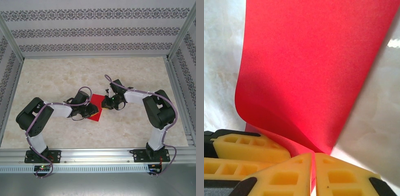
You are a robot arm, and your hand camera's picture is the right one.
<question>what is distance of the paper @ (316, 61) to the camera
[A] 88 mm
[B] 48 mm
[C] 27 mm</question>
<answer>[A] 88 mm</answer>
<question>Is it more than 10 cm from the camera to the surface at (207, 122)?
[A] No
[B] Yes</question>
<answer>[B] Yes</answer>
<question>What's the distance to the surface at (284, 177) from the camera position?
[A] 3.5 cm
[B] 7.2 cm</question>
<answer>[B] 7.2 cm</answer>
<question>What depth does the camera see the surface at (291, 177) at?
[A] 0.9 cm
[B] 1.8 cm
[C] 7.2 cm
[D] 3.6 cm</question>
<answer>[C] 7.2 cm</answer>
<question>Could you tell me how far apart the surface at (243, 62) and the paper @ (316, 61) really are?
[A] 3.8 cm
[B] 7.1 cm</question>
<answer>[B] 7.1 cm</answer>
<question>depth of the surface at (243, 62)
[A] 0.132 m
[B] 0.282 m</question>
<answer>[A] 0.132 m</answer>
